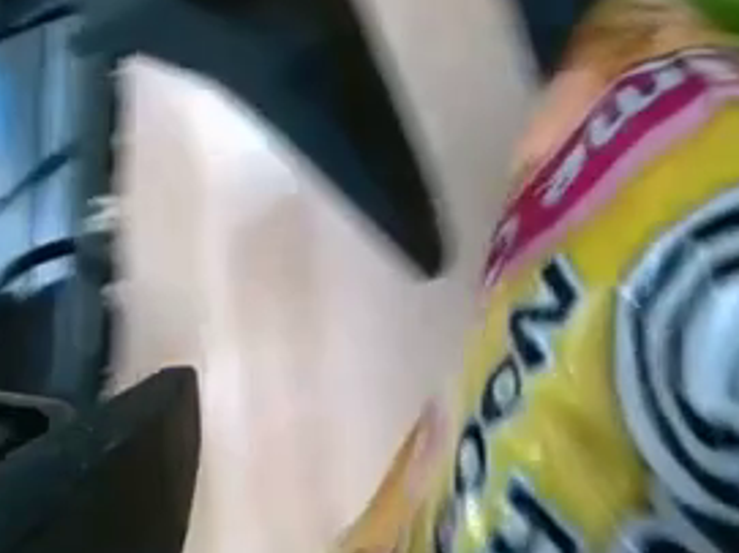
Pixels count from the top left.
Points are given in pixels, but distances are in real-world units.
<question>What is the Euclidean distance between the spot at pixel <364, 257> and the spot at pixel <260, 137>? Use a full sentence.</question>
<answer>Going straight from the spot at pixel <364, 257> to the spot at pixel <260, 137> covers 6.6 cm.</answer>
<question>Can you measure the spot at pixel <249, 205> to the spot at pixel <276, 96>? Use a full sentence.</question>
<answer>The distance from the spot at pixel <249, 205> to the spot at pixel <276, 96> is 10.7 cm.</answer>
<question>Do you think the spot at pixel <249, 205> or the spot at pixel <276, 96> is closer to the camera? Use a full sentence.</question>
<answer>Of the spot at pixel <249, 205> and the spot at pixel <276, 96>, nearest the camera position is the spot at pixel <276, 96>.</answer>
